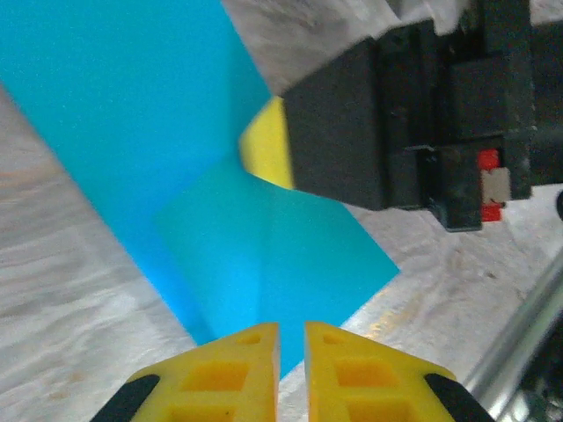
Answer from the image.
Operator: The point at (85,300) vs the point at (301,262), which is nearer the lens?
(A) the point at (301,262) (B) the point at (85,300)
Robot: B
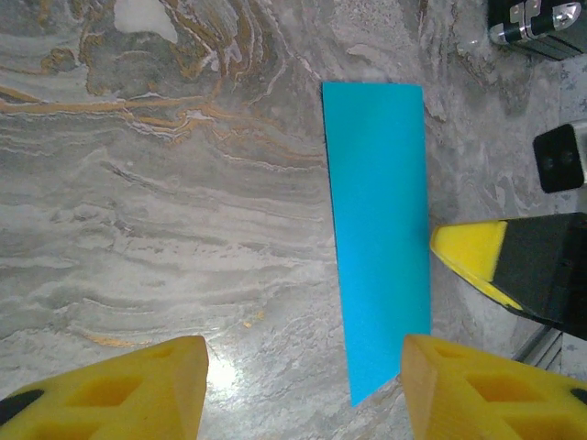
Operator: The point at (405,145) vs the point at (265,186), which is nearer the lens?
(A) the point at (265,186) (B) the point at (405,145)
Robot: A
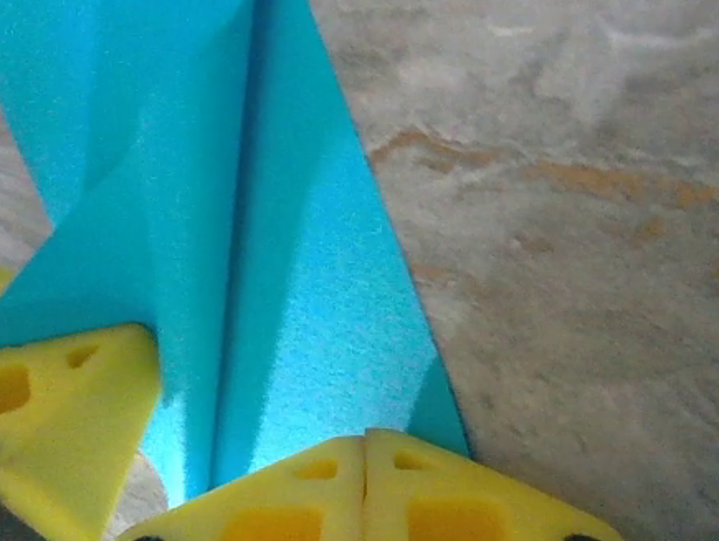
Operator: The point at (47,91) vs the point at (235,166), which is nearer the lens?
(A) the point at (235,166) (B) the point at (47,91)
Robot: A
